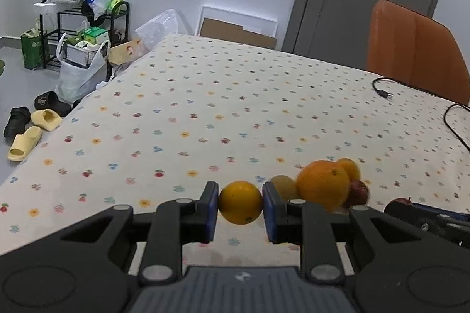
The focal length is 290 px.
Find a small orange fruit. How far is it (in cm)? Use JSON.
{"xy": [240, 201], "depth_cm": 12.8}
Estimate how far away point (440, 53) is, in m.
0.667
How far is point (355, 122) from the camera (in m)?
0.344
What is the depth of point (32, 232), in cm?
13.7
